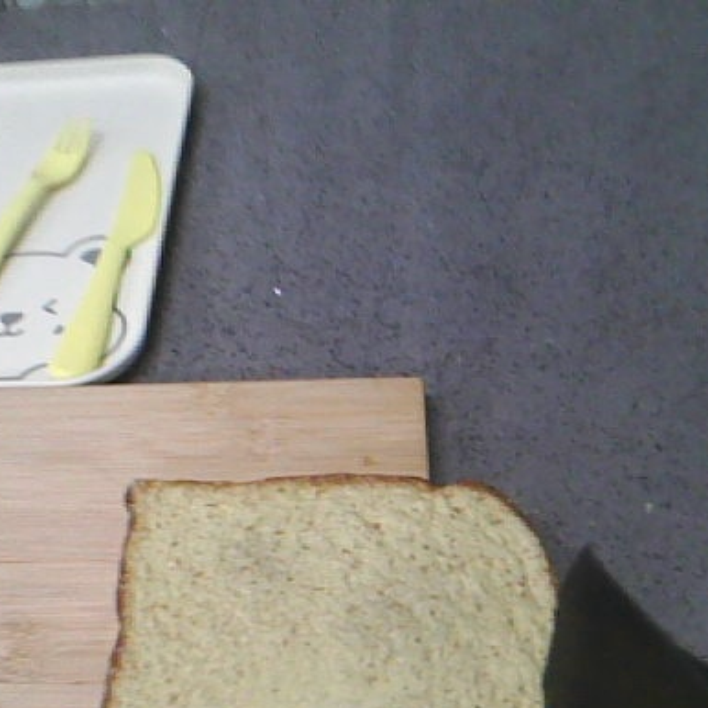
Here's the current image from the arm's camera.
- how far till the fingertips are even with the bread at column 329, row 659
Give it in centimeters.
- 14.0 cm.
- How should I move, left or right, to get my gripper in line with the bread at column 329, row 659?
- Right.
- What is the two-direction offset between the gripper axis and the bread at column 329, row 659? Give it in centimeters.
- 2.8 cm to the right / 9.9 cm down.
